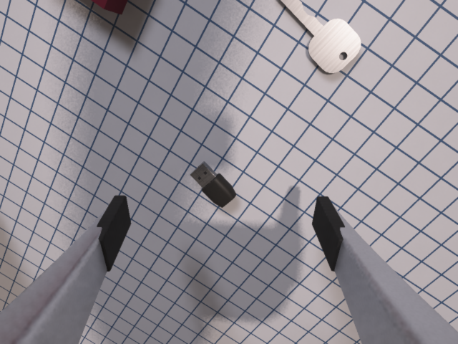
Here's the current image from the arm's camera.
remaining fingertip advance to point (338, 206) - 1 inch
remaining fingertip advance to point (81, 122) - 3 inches
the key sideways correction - right 2 inches
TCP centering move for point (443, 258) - right 5 inches; down 2 inches
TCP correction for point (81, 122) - left 4 inches; up 1 inch
